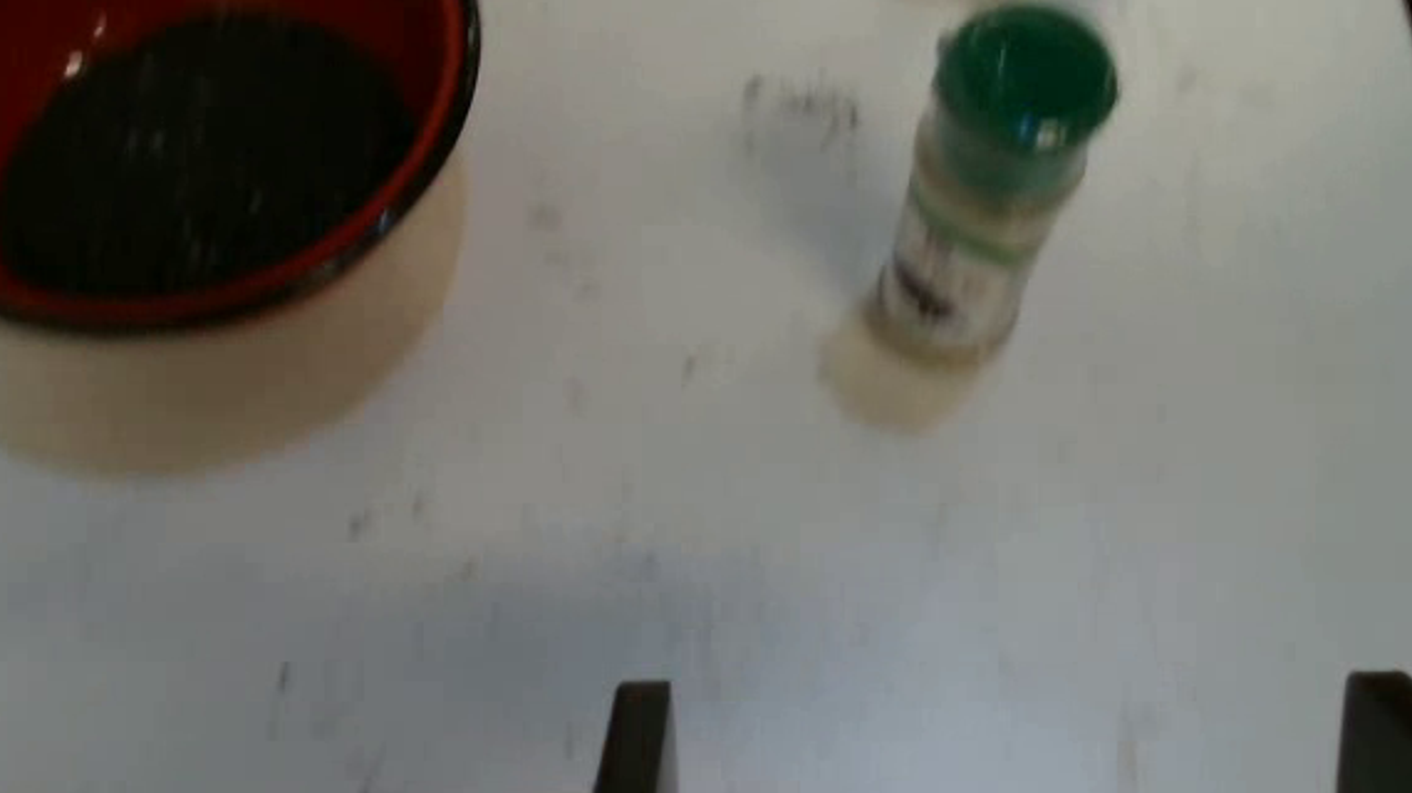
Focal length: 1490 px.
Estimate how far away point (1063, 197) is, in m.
0.34
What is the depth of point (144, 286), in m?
0.41
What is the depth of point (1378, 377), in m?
0.40
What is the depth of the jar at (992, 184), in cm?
33.4
